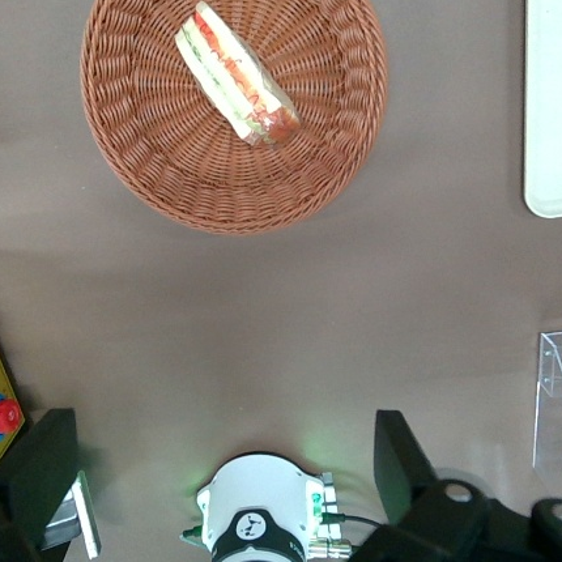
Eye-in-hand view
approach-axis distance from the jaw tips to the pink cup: Not in view
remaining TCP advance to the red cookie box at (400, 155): Red cookie box not found
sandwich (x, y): (235, 77)
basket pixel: (148, 131)
